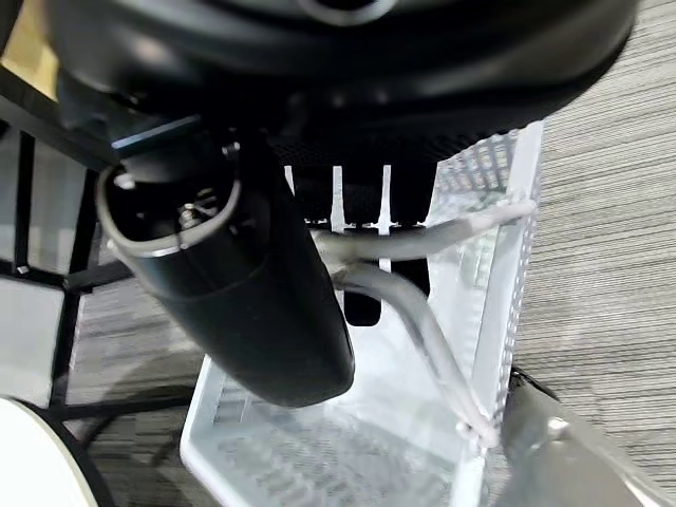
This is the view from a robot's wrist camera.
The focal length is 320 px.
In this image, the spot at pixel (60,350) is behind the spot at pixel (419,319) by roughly 80.8 centimetres.
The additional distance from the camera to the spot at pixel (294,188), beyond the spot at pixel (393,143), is 4.3 centimetres.
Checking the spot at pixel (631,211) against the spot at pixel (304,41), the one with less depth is the spot at pixel (304,41).
